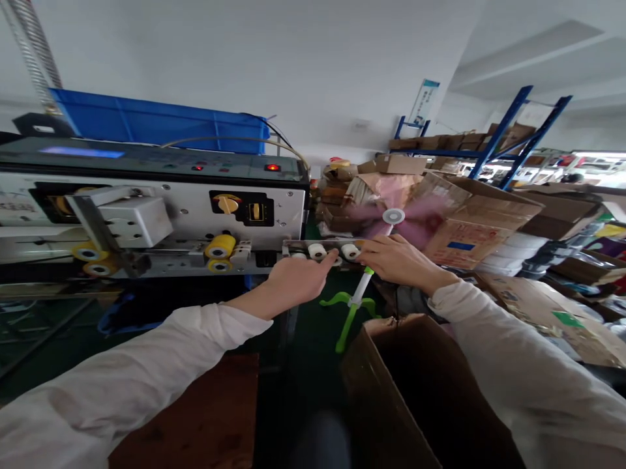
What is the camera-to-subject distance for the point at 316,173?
3195mm

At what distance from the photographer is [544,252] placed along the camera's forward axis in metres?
1.269

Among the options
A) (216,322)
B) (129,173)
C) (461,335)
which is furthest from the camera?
(129,173)

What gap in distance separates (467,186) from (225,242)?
1423 mm

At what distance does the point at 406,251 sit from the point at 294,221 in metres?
0.204

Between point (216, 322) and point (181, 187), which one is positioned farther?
point (181, 187)

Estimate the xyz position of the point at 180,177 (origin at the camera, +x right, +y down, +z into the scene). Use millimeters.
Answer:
(-205, -117, 328)

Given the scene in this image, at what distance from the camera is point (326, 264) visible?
13.02 inches

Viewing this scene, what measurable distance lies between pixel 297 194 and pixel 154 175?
0.216 m

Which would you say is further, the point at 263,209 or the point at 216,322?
the point at 263,209

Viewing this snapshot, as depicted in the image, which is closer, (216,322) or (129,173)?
(216,322)

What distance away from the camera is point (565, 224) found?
2.953 ft

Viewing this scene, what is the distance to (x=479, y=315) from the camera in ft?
0.780

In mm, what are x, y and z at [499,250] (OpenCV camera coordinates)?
(1026, 113, 1070)

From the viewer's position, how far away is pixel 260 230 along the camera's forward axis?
0.386 m

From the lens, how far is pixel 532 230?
0.998 m

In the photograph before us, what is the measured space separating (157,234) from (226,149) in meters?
0.308

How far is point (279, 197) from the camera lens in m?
0.352

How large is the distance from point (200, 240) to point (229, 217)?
82 millimetres

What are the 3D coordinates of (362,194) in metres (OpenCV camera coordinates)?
(0.526, -0.551, 2.133)

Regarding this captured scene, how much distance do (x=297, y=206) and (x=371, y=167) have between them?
2.840m

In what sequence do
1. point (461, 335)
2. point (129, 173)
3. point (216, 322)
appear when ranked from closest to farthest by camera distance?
point (216, 322)
point (461, 335)
point (129, 173)

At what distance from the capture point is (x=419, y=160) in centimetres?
201.5
